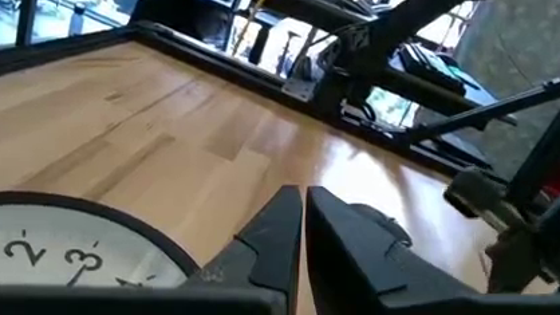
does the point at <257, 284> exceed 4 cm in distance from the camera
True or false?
true
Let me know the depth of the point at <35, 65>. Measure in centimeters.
~46 cm
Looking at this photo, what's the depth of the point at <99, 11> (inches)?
~94 in
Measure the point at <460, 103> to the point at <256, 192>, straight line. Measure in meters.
~0.43 m
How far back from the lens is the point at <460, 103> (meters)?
~0.68 m
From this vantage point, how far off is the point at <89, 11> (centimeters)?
~240 cm
